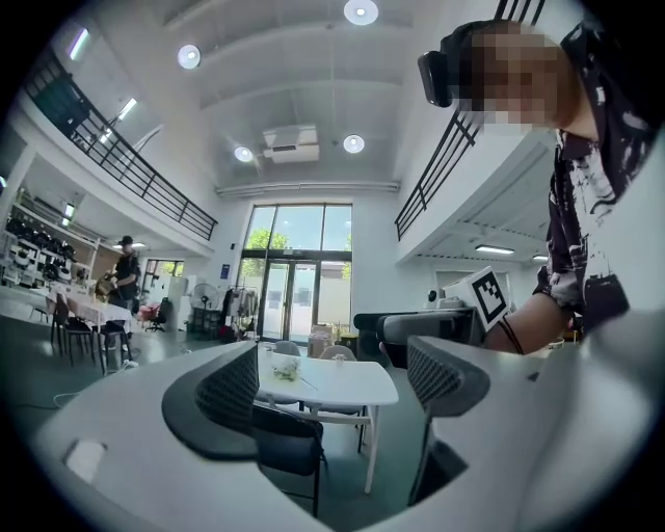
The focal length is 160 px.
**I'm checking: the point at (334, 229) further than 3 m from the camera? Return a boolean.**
True

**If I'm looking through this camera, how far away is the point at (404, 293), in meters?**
About 4.333 m.

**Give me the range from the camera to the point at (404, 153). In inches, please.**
About 146.6 in.

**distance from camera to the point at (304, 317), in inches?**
About 178.2 in.

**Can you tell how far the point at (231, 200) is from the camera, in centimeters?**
About 549.7 cm.

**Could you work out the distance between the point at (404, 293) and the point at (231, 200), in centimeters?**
About 725.6 cm.

